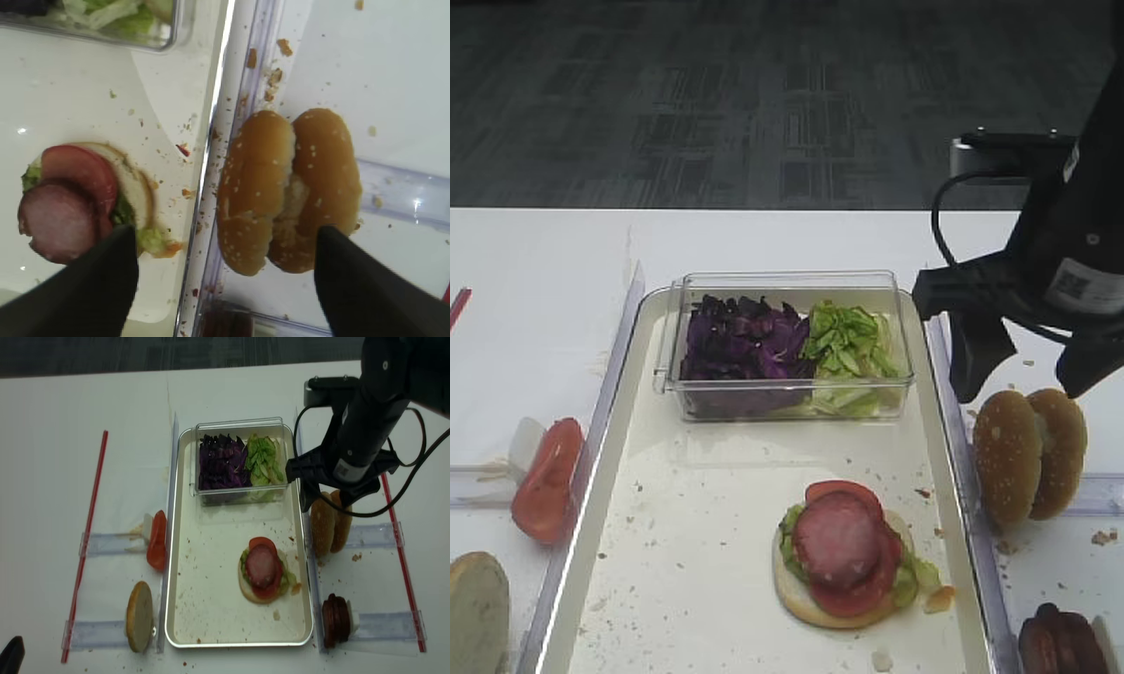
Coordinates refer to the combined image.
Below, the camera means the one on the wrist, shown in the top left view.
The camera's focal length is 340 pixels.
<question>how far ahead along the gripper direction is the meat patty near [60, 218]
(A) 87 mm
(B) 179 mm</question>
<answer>A</answer>
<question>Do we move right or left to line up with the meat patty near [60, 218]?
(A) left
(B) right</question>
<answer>A</answer>
